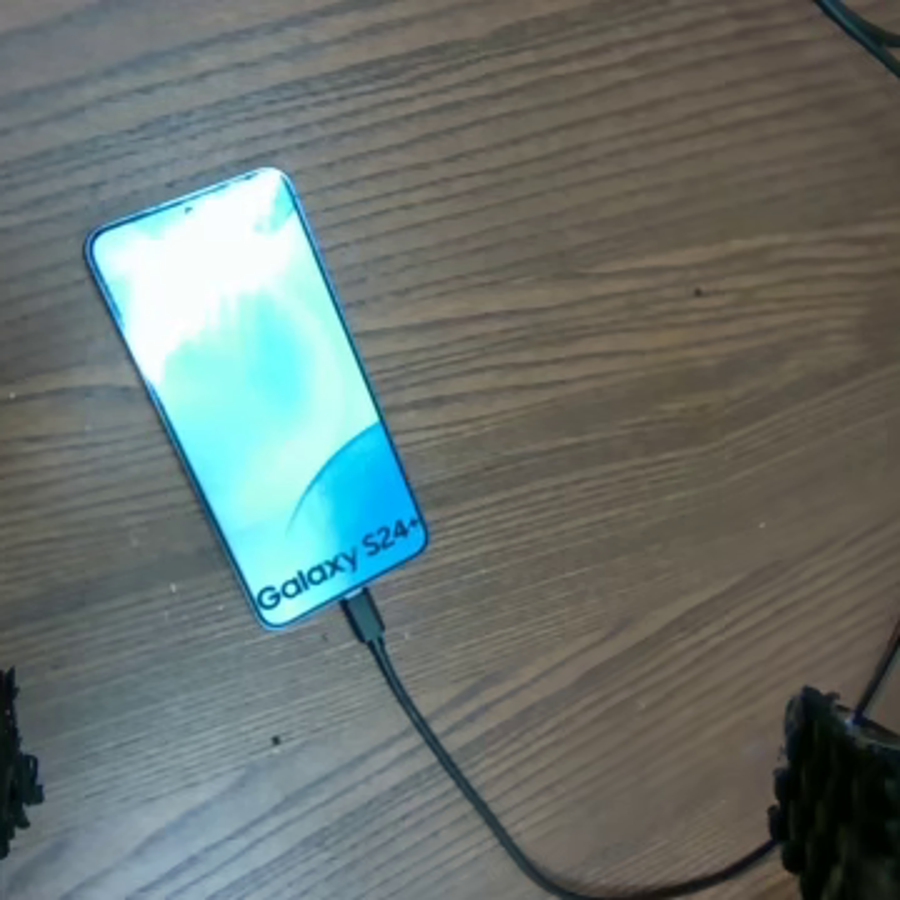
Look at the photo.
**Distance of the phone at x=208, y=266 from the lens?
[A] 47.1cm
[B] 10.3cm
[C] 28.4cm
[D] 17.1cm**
C

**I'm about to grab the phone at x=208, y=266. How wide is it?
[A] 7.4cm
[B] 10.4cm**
A

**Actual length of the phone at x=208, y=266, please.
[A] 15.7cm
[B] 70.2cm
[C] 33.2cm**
A

